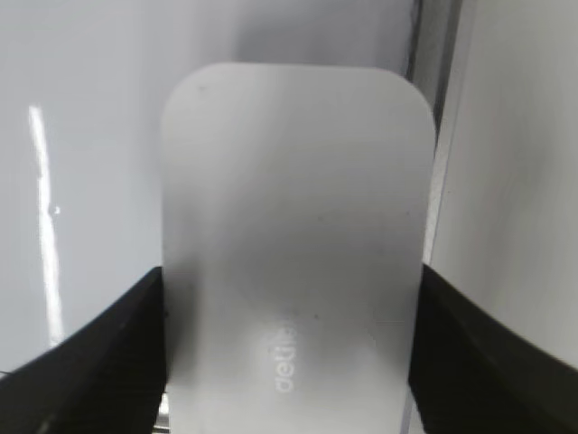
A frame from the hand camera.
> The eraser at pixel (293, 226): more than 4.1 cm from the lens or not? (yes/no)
Yes.
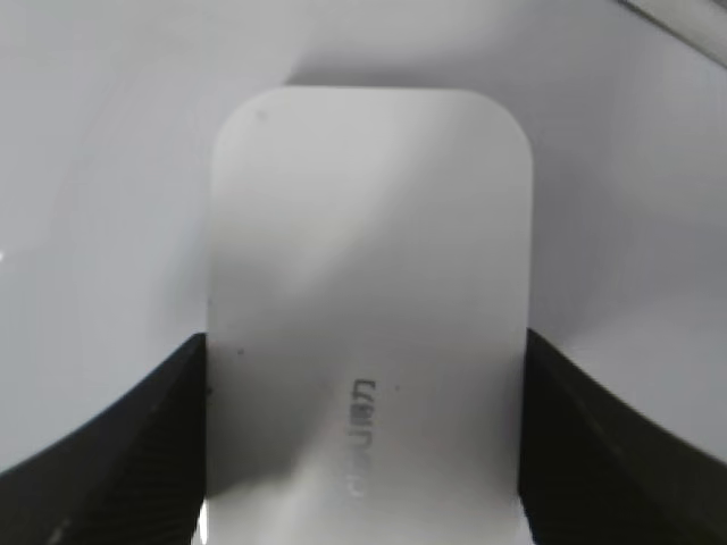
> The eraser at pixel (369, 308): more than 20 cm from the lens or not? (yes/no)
No.
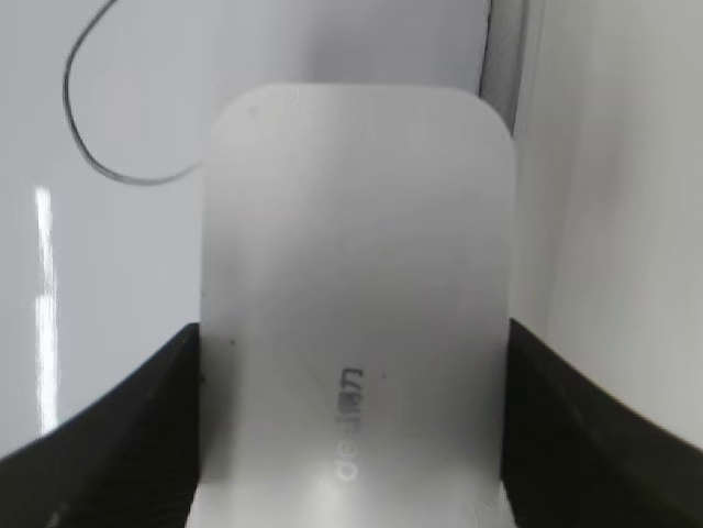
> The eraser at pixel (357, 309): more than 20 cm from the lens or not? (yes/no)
No.
